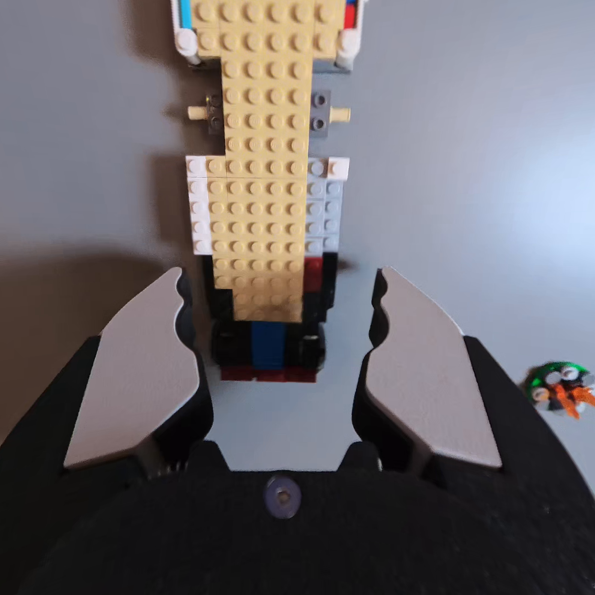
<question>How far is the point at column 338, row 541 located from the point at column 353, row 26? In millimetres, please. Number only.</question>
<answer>141</answer>
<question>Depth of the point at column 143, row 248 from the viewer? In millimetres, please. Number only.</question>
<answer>149</answer>
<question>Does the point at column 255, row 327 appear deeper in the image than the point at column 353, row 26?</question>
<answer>yep</answer>
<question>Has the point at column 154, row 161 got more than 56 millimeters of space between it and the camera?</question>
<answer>yep</answer>
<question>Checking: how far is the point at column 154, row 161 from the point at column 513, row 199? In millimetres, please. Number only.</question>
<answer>165</answer>
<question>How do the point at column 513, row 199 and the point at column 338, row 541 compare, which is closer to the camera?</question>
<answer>point at column 338, row 541</answer>
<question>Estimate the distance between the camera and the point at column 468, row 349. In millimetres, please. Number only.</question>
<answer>86</answer>
